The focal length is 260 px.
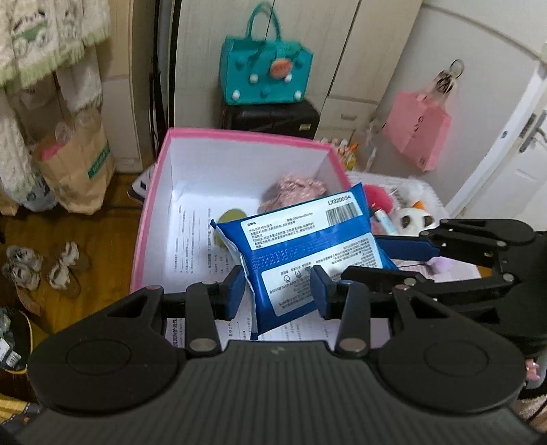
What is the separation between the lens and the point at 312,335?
257 millimetres

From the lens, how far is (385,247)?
178mm

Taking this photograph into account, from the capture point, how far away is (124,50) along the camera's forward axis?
2.342 feet

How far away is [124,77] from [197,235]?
92.2 centimetres

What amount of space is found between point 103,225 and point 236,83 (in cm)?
83.5

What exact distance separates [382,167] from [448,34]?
783 mm

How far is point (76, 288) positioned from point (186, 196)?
839 mm

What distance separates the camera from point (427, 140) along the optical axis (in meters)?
0.88

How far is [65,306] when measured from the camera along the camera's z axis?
70.0 cm

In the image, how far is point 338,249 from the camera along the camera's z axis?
0.17 metres

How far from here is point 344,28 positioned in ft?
2.71

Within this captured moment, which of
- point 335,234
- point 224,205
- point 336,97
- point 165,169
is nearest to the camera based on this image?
point 335,234

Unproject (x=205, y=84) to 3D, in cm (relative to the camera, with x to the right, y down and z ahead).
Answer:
(-26.8, -48.3, 86.4)

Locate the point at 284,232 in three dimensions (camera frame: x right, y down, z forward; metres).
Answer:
(0.006, 0.014, 0.169)

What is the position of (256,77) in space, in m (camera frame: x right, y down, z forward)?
(-0.063, -0.433, 0.743)

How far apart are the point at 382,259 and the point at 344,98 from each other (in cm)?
115.2

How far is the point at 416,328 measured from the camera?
0.197 feet

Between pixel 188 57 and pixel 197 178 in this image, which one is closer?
pixel 197 178

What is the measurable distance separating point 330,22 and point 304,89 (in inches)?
13.25

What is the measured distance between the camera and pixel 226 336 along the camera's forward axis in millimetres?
236

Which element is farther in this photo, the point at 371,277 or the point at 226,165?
the point at 226,165

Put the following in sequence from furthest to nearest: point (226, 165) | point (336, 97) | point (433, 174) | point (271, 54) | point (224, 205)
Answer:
point (336, 97) → point (433, 174) → point (271, 54) → point (224, 205) → point (226, 165)

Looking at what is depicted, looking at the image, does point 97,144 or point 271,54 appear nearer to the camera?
point 271,54
